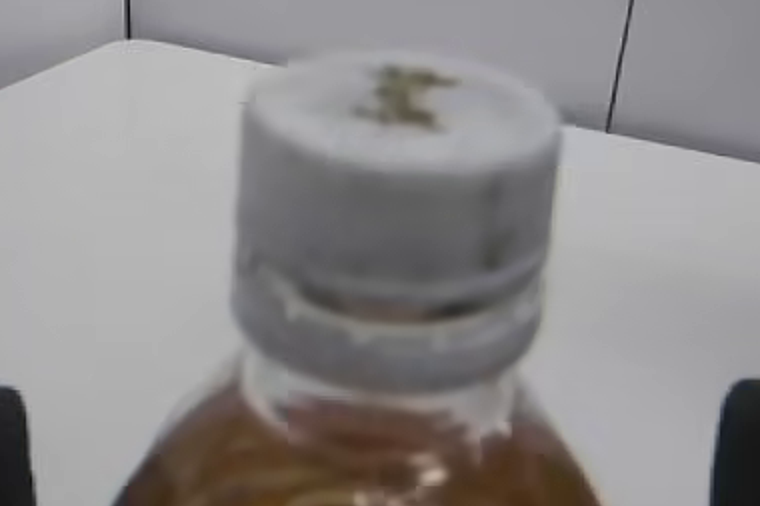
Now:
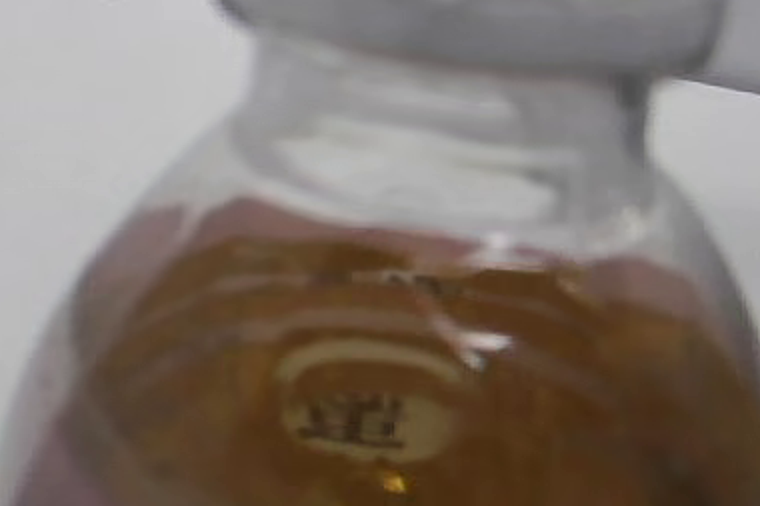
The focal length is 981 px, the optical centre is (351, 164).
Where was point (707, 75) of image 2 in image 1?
[733, 149]
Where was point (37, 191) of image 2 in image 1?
[100, 269]
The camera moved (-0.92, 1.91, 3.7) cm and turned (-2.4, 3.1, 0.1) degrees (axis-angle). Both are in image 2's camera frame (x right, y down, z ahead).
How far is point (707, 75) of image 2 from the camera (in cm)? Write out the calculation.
Match in image 1: (733, 149)
Lens distortion: small
Corrected for the turn = (733, 149) rotated by (2.4, -3.1, -0.1) degrees = (674, 108)
Parallax in x = 674 - 707 = -33 px
Pixels from centre = 674 - 351 = 323 px
Depth = (focal length * move right - pixels from centre * move ahead) / parallax = (981 * (-0.92) - 323 * 3.7) / (-33) = (-902.52 - 1195.1) / (-33) = -2097.62 / (-33) = 63.6 cm
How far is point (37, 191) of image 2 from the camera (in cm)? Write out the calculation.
Match in image 1: (100, 269)
Lens distortion: small
Corrected for the turn = (100, 269) rotated by (2.4, -3.1, -0.1) degrees = (44, 229)
Parallax in y = 229 - 191 = 38 px
Pixels from centre = 229 - 164 = 65 px
Depth = (focal length * move down - pixels from centre * move ahead) / parallax = (981 * 1.91 - 65 * 3.7) / 38 = (1873.71 - 240.5) / 38 = 1633.21 / 38 = 43.0 cm
